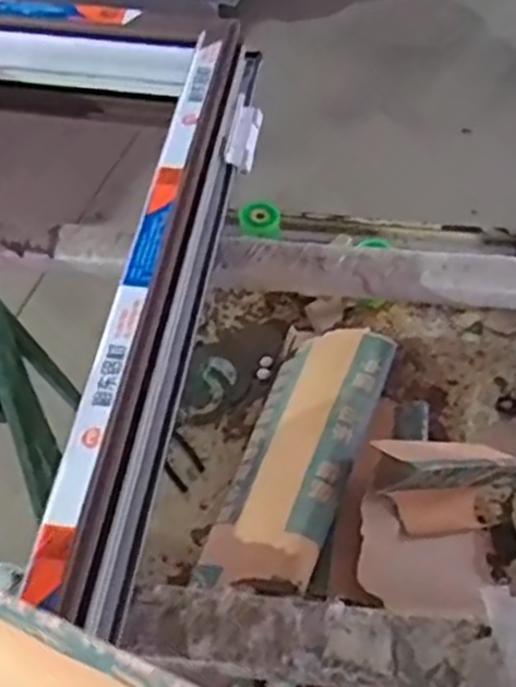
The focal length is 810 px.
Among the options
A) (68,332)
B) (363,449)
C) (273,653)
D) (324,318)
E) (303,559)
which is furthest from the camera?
(68,332)

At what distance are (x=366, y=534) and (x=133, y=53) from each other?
634 millimetres

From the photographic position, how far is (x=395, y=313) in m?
1.182

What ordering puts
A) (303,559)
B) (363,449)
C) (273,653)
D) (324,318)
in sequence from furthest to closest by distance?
(324,318) → (363,449) → (303,559) → (273,653)

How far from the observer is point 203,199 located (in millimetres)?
886

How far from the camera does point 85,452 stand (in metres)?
0.634

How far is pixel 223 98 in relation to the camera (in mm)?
929

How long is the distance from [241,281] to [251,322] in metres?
0.231

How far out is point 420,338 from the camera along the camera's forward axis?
3.836ft

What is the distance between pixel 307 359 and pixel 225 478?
18.5 centimetres

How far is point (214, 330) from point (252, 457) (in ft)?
0.772

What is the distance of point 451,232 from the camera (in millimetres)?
1276

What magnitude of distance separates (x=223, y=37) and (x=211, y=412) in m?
0.474

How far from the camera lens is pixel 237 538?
92.0 centimetres

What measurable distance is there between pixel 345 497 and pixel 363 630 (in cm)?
25.5

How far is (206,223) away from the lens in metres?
0.894

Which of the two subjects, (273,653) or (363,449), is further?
(363,449)

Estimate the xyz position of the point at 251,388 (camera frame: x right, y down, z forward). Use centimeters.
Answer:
(-0.9, 6.2, 112.5)

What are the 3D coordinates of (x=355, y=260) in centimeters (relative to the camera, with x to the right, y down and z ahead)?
(11.2, -9.6, 93.2)

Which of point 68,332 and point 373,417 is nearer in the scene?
point 373,417

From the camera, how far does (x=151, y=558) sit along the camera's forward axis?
3.172ft

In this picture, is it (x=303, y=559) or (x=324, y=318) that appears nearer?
(x=303, y=559)

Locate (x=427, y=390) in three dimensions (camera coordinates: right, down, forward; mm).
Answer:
(233, 65, 1115)
